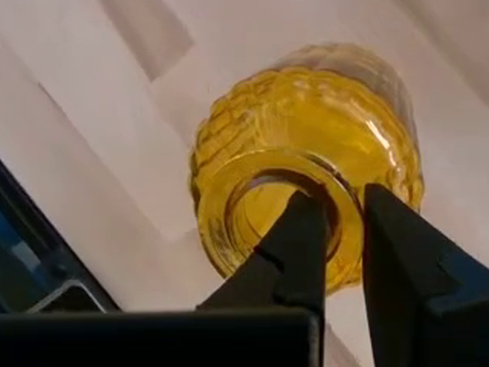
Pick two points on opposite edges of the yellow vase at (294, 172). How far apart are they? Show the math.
Physical size ~ 5.6 cm
Endpoints: (191, 189), (418, 153)
Size in pixels = sqrt((418 - 191)**2 + (189 - 153)**2) = 230 px
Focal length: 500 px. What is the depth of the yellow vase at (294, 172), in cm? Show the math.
Depth = focal length * physical size / size in pixels = 500 * 5.6 / 230 = 12.2 cm
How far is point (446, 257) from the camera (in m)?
0.072
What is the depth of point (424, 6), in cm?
21.1
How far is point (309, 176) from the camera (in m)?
0.104
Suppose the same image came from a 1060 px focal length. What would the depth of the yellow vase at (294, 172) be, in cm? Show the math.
Depth = focal length * physical size / size in pixels = 1060 * 5.6 / 230 = 25.8 cm
